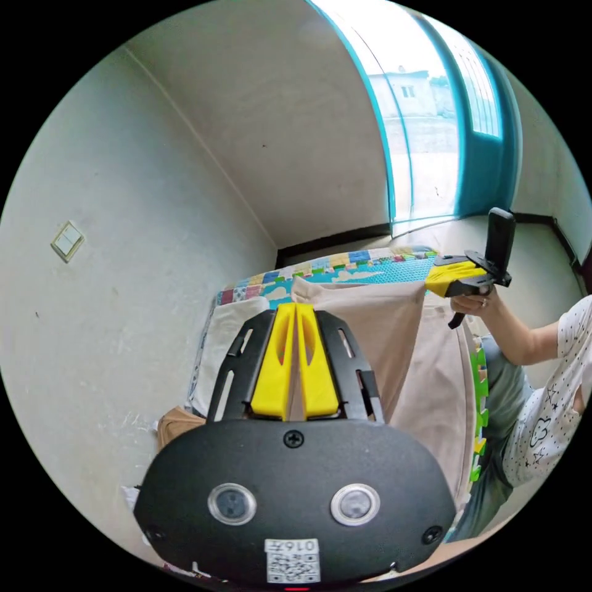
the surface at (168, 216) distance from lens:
64.5 centimeters
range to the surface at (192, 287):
79.9 centimeters
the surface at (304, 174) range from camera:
115.8 centimeters
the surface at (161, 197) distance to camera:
59.2 centimeters
